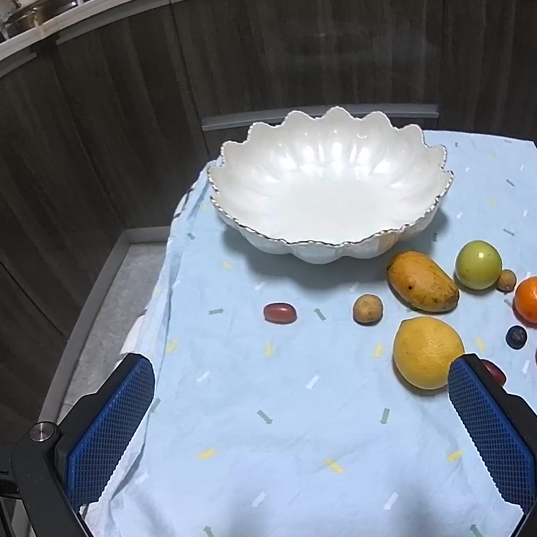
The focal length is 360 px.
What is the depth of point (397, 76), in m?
0.72
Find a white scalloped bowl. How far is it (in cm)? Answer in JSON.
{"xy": [329, 185], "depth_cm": 47.5}
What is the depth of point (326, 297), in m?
0.35
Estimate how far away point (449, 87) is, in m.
0.72
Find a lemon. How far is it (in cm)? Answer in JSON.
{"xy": [428, 352], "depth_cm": 24.5}
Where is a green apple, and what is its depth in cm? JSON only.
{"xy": [479, 265], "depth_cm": 31.0}
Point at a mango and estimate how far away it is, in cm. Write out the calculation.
Pixel: (422, 290)
Endpoints: (392, 256), (449, 312)
Size in the image = sqrt((449 - 392)**2 + (312 - 256)**2) = 80 px
True size ~ 7.6 cm
Depth = focal length * true size / size in the image = 360 * 7.6 / 80 = 34.2 cm
